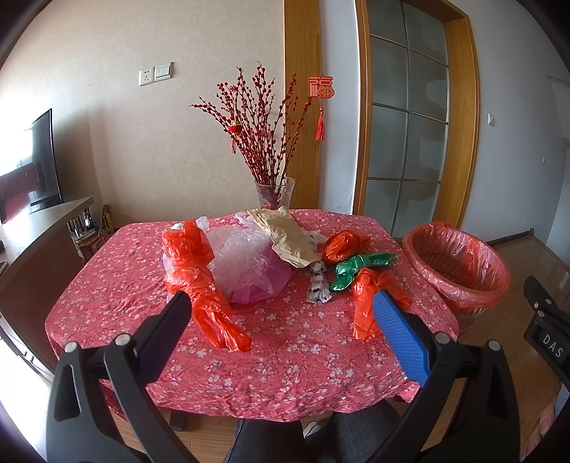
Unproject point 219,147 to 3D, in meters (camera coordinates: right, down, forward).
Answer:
(-0.288, -0.384, 0.902)

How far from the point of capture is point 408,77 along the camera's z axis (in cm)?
104.7

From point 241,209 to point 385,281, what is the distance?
2.836 ft

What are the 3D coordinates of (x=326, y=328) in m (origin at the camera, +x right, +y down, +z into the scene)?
(0.054, 0.120, 0.254)

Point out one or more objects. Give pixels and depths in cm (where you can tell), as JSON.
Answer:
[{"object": "pink floral tablecloth", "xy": [271, 342], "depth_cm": 23.8}, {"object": "tan bag", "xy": [289, 235], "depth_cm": 34.2}, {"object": "green bag", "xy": [356, 269], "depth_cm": 31.6}, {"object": "TV", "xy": [32, 171]}, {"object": "long red bag", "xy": [200, 281], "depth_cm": 23.8}]

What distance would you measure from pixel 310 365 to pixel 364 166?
3.294 feet

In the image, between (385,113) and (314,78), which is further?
(385,113)

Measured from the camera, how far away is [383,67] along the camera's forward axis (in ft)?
3.322

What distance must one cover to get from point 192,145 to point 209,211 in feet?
1.099

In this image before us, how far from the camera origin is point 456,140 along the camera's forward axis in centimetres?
116.0

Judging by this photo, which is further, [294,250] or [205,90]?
[205,90]

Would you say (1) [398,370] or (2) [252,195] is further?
(2) [252,195]

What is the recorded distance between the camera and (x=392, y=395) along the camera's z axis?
19.4 centimetres

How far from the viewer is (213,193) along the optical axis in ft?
3.280

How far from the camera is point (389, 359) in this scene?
0.676ft

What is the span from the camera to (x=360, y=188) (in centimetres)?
106.2

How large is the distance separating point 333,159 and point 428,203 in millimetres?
1125

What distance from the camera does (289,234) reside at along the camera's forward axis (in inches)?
13.57
